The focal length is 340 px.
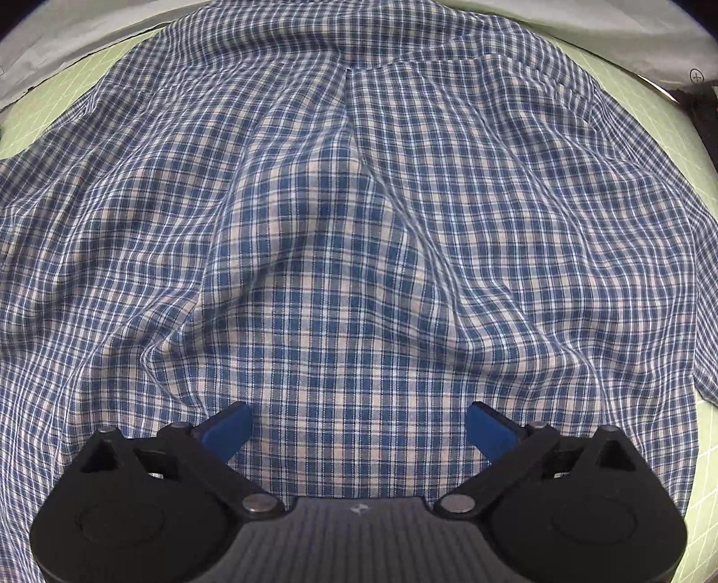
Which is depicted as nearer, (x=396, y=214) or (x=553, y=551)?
(x=553, y=551)

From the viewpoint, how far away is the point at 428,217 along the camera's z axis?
17.9cm

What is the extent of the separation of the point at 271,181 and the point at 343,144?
46mm

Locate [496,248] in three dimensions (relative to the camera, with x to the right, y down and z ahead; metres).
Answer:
(0.080, -0.043, 0.177)

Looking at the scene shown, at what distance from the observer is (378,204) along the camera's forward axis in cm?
16.6

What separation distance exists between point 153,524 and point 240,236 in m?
0.14

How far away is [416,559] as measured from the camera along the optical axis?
0.04 meters

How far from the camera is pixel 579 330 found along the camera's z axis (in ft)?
0.53

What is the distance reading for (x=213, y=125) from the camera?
0.620 ft

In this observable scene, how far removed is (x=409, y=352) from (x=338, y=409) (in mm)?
44

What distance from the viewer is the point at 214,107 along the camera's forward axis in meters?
0.19

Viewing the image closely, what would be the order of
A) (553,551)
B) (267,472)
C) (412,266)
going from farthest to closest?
(412,266) > (267,472) > (553,551)

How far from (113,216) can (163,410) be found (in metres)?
0.13

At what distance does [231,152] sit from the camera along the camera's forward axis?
186 millimetres

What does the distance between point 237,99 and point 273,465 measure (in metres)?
0.25

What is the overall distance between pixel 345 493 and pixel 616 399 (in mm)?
173

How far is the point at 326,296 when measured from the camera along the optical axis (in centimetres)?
16.5

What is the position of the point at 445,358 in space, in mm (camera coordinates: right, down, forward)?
(44, 17, 160)

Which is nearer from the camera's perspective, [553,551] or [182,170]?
[553,551]

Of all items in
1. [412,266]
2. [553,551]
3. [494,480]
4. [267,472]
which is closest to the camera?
[553,551]

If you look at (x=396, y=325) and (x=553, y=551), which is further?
(x=396, y=325)

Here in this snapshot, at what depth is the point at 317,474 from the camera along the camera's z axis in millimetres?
148

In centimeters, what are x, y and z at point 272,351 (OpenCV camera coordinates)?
(-4.2, 1.4, 15.9)
